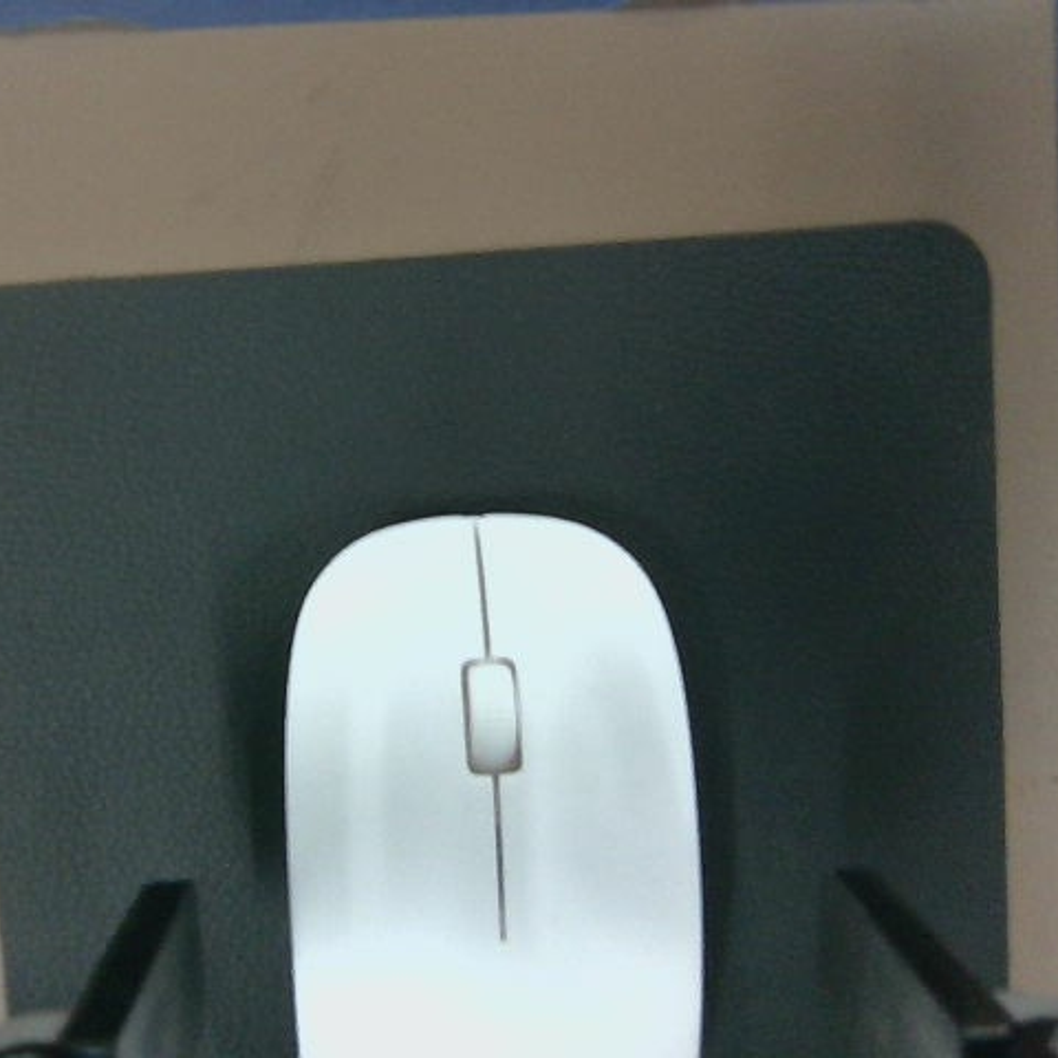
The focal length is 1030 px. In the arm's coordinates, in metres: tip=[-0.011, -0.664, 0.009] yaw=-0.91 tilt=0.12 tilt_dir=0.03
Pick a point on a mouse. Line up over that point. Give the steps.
Mouse: pixel (494, 869)
Going straight down, the gripper lands at: (503, 898)
Error right in the image ~ -0.003 m
Error up in the image ~ 0.010 m
Image right, in the arm's axes = (cos(yaw), sin(yaw)) = (cos(-0.91), sin(-0.91)) = (0.614, -0.790)
Image up, in the arm's axes = (-sin(yaw), cos(yaw)) = (0.790, 0.614)
Move = error right * image right + error up * image up = -0.003 * (0.614, -0.790) + 0.010 * (0.790, 0.614) = (0.006, 0.009) m
Target = tip + move = (-0.011, -0.664) + (0.006, 0.009) = (-0.005, -0.655) m
Length of the move = sqrt(0.006**2 + 0.009**2) = 0.011 m
Already lined up (within 0.02 m)? 0.011 < 0.02, so yes
